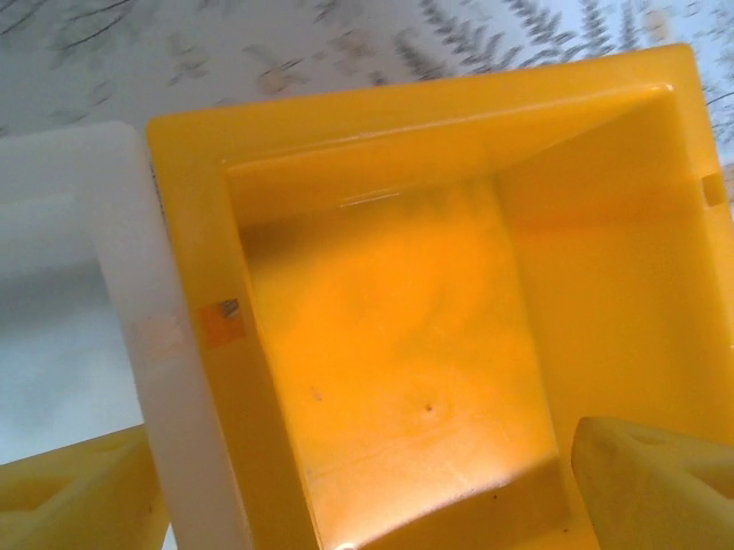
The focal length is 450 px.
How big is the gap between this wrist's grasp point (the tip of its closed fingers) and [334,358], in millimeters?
60

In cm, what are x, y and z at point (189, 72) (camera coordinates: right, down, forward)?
(-5.8, -6.5, 14.2)

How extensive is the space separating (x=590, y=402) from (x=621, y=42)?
0.153 m

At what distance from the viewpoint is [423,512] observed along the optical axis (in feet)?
0.522

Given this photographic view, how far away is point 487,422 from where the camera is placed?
166mm

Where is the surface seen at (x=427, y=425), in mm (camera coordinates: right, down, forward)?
(20, 54, 160)

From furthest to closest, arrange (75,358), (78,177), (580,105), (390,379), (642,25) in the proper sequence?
1. (642,25)
2. (390,379)
3. (75,358)
4. (580,105)
5. (78,177)

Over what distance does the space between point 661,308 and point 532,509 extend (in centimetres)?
10.0

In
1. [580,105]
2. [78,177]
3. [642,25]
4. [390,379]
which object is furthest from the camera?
[642,25]

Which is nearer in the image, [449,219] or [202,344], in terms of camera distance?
[202,344]

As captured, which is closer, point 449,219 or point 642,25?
point 449,219

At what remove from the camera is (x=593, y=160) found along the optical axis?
12.2cm

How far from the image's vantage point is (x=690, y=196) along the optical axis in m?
0.101

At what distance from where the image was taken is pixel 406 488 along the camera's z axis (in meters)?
0.158

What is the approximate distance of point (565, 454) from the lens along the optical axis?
170mm

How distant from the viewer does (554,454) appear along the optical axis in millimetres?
174

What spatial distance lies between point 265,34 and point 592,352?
0.497 feet

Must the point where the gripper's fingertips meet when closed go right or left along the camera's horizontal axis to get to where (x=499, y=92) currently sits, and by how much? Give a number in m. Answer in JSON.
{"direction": "right", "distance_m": 0.024}

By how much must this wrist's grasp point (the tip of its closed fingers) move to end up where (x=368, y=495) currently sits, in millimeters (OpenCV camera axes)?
(-3, 42, 60)

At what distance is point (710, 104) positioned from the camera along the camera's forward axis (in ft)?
0.674

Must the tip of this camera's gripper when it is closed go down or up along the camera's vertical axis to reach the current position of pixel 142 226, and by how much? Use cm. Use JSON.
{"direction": "up", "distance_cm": 4.2}

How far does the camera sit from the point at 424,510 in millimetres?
159

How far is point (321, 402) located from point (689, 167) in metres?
0.122

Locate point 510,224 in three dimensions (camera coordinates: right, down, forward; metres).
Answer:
(0.052, -0.019, 0.167)

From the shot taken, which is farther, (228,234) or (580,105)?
(580,105)

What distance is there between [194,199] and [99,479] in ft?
0.150

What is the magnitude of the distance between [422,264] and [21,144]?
0.120m
